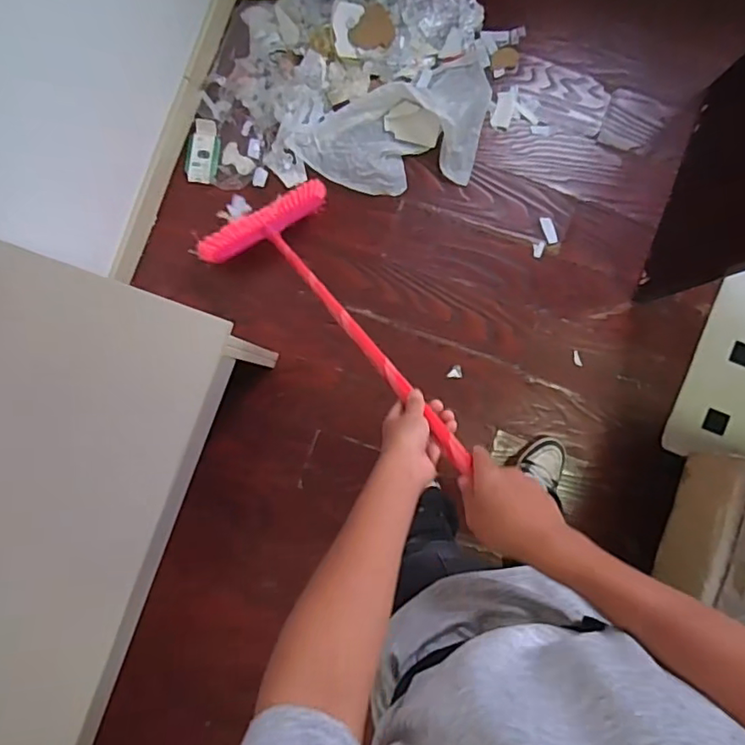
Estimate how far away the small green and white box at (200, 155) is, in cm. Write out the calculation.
Opposite edges: (208, 119), (198, 184)
Actual span ≈ 16.0 cm
Apparent span = √((208 − 198)² + (184 − 119)²) = 66 px
Focal length ≈ 560 px
Depth = focal length × actual span / apparent span = 560 × 16.0 / 66 = 135.8 cm
